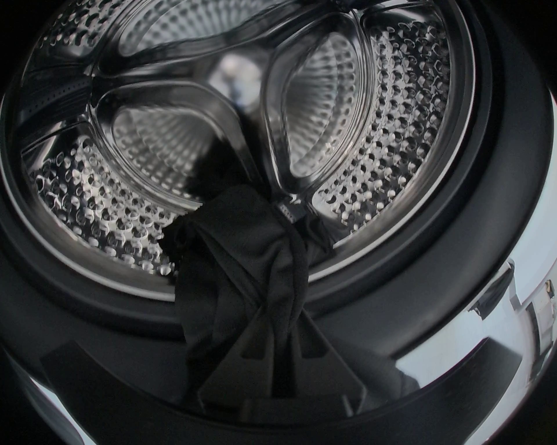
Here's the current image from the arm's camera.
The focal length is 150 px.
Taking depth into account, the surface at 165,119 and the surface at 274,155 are 7 inches apart.
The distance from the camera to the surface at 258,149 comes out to 9 inches.
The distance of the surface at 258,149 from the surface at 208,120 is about 4 inches.
